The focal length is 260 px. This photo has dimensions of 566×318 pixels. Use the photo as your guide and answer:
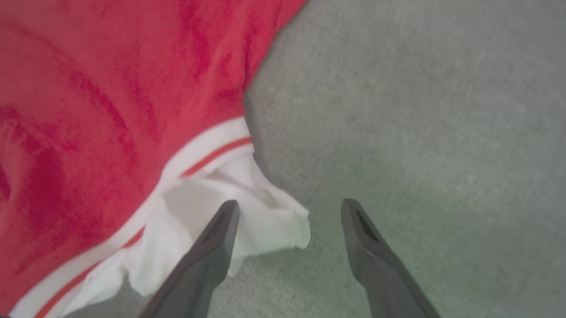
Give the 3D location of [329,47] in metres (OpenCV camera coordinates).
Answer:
(0.025, -0.061, 0.141)

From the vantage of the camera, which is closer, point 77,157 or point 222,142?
point 222,142

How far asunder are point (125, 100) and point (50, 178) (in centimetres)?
6.5

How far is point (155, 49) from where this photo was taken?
0.492 feet

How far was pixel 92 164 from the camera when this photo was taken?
0.486 feet

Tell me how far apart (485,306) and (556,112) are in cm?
10.3

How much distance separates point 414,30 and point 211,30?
0.111 metres

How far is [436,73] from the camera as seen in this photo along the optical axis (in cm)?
13.2

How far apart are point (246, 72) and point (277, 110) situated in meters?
0.027

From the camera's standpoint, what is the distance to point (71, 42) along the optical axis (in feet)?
0.511

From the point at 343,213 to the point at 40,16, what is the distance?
0.724 ft

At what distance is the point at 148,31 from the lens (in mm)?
151

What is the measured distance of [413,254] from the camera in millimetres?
126

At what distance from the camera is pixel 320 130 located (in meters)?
0.137

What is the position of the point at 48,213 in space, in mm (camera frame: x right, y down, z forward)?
(-135, 31, 144)

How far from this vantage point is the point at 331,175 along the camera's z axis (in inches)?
5.29

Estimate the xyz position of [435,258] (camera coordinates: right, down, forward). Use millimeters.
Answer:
(75, 49, 124)

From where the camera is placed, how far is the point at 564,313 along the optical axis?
0.375 feet
